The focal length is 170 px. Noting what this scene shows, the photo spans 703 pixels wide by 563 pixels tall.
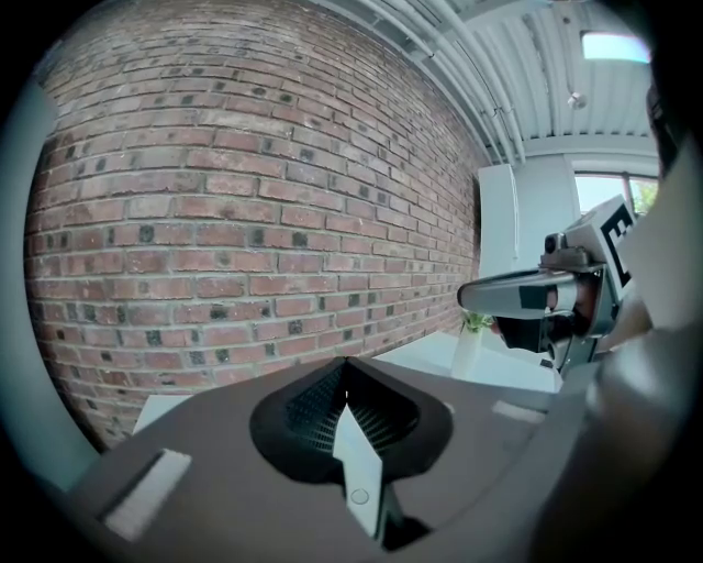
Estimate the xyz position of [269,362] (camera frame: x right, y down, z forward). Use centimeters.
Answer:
(-21.6, 22.7, 39.7)

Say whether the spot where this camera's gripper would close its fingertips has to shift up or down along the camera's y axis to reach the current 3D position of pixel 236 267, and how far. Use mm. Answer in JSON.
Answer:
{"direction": "up", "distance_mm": 79}

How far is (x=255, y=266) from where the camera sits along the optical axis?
0.35 m

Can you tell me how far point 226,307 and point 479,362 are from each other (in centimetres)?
86.8

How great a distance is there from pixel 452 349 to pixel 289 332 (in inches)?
27.00

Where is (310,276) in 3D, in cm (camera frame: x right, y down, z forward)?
(-10.4, -0.7, 43.4)

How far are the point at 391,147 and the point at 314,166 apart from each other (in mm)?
358

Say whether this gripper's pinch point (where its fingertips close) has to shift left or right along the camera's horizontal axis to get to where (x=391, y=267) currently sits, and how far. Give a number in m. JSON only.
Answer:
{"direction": "right", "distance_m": 0.150}

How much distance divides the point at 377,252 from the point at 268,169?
1.324 ft

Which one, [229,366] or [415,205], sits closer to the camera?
[229,366]

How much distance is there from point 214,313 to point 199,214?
0.22m

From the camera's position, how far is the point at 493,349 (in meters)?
0.97

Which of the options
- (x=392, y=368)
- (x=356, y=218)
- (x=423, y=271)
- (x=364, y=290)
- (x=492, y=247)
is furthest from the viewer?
(x=492, y=247)

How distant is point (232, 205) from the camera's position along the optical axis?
0.31 m

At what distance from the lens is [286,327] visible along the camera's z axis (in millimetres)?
414

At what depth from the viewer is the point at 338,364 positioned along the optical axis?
0.10 metres

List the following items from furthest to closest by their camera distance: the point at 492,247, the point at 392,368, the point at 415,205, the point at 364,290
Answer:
the point at 492,247 > the point at 415,205 > the point at 364,290 > the point at 392,368

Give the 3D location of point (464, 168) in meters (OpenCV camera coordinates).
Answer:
(0.848, -0.816, 0.945)

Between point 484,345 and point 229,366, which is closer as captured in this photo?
point 229,366

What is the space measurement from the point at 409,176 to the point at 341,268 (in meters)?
0.50

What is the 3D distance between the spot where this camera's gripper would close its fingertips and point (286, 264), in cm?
34.1

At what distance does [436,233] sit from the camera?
76.5cm

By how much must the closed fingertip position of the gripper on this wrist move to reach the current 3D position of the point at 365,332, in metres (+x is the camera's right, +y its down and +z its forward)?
(0.049, 0.139, 0.465)

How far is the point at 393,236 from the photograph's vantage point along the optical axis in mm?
591

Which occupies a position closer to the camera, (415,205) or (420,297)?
(415,205)

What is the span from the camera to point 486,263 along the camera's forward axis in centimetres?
103.0

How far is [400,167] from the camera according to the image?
1.874 ft
